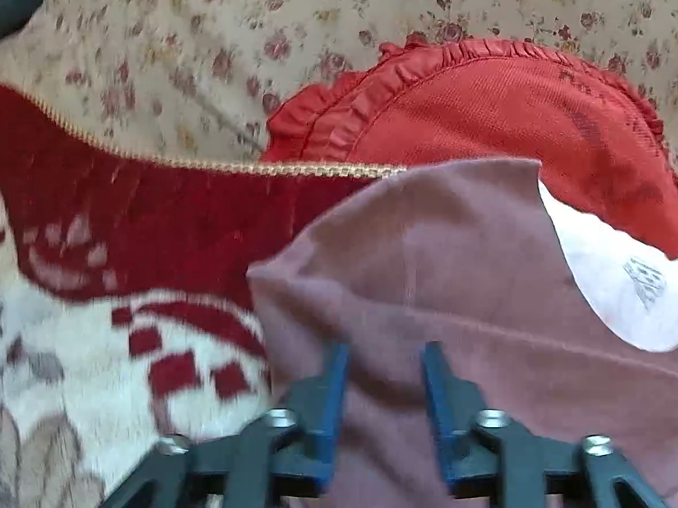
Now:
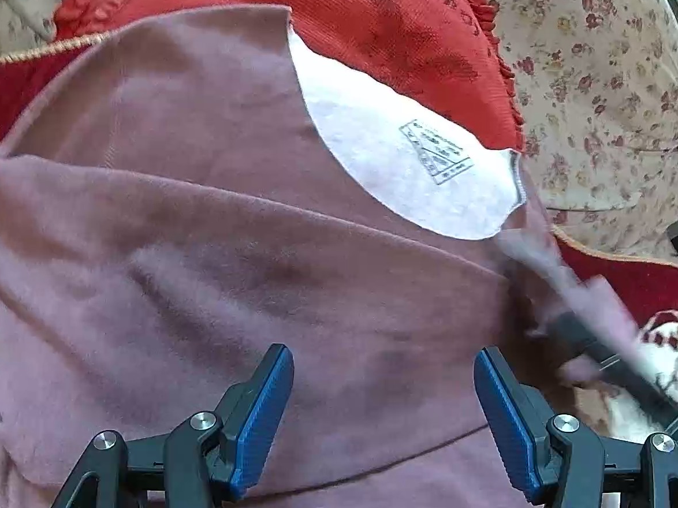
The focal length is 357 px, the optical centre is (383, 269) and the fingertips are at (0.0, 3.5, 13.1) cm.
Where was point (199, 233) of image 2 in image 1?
[493, 365]
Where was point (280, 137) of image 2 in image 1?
[548, 285]
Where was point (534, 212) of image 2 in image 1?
out of view
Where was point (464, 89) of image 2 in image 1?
[654, 211]
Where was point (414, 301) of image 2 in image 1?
[629, 407]
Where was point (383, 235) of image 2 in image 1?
[615, 359]
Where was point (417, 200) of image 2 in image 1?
[634, 326]
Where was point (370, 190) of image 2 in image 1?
[607, 324]
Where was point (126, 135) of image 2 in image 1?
[423, 278]
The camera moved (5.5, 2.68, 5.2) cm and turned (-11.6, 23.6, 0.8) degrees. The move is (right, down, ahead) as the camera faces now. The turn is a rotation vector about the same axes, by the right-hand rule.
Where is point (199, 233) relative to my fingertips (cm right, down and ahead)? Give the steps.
Same point in image 1: (493, 365)
Lens distortion: too large to triangulate
Depth: about 12.7 cm
Right of the camera: about -7.2 cm
Down from the camera: about -1.4 cm
Offset = (right, down, depth) - fingertips = (-7.2, -1.4, 12.7) - (0.0, 3.5, 13.1) = (-7.2, -4.9, -0.4) cm
Between the fingers? no
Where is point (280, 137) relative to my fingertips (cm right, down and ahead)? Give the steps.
Same point in image 1: (548, 285)
Lens distortion: too large to triangulate
Depth: about 14.3 cm
Right of the camera: about -4.4 cm
Down from the camera: about -5.7 cm
Offset = (right, down, depth) - fingertips = (-4.4, -5.7, 14.3) - (0.0, 3.5, 13.1) = (-4.4, -9.2, 1.2) cm
Between the fingers? no
